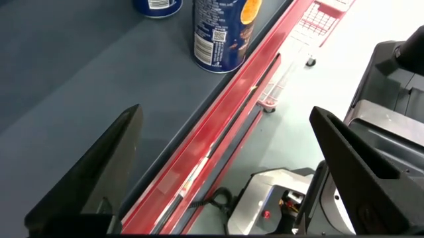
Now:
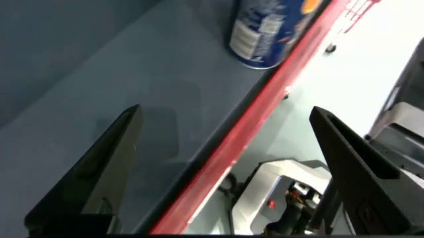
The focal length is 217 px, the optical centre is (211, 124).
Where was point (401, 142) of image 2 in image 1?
[366, 135]
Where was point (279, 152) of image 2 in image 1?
[270, 163]
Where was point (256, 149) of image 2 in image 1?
[248, 163]
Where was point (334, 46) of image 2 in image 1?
[314, 60]
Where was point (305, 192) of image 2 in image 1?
[299, 201]
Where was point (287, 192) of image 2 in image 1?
[282, 202]
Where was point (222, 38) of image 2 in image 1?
[188, 50]
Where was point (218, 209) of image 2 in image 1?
[215, 225]
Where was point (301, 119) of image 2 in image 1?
[290, 132]
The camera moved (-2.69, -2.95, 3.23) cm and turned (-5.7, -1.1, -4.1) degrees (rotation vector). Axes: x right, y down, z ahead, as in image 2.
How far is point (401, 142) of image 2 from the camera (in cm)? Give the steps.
In image 1: (366, 135)
Lens distortion: small
Without the rotation = (366, 135) rotated by (5.7, 1.1, 4.1) degrees = (372, 125)
Parallax in x = 372 − 401 = -29 px
Pixels from centre = 372 − 211 = 161 px
Depth = (focal length × move right − pixels from centre × move ahead) / parallax = (217 × (-2.69) − 161 × 3.23) / (-29) = (-583.73 − 520.03) / (-29) = -1103.76 / (-29) = 38.1 cm
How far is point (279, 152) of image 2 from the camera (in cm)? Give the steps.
In image 1: (270, 163)
Lens distortion: small
Without the rotation = (270, 163) rotated by (5.7, 1.1, 4.1) degrees = (271, 145)
Parallax in x = 271 − 279 = -8 px, too small to triangulate
Depth ≈ 118.3 cm
